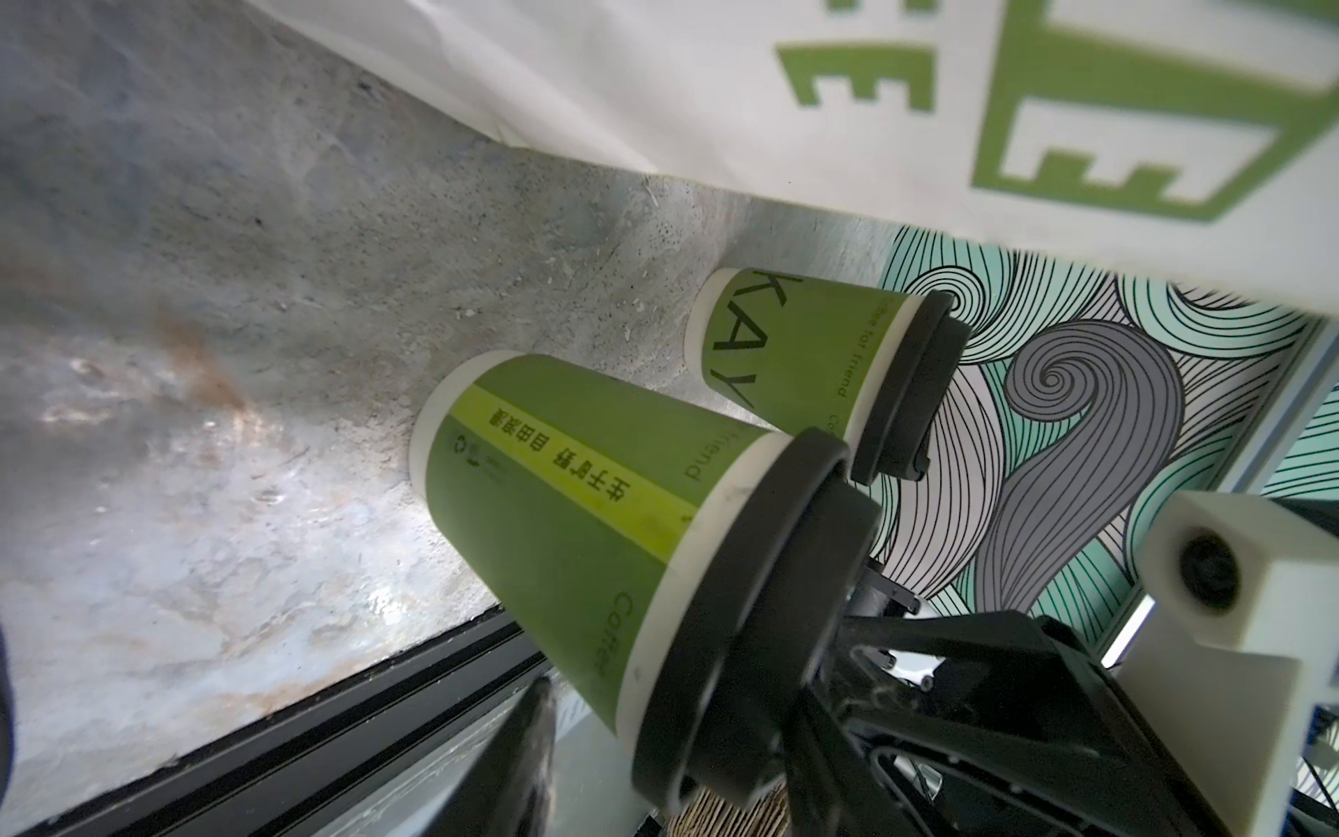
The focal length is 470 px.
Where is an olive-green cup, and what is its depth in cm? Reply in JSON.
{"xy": [621, 507], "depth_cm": 9.9}
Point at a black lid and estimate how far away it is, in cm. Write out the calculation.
Location: (895, 440)
Edge pixels: (883, 380), (941, 401)
Span in the image = sqrt((941 - 883)**2 + (401 - 380)**2) = 62 px
Physical span ~ 2.7 cm
Distance from the camera = focal length * physical span / span in the image = 470 * 2.7 / 62 = 20.5 cm
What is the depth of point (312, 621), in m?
0.135
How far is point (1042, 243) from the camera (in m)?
0.066
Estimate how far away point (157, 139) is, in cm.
7.9
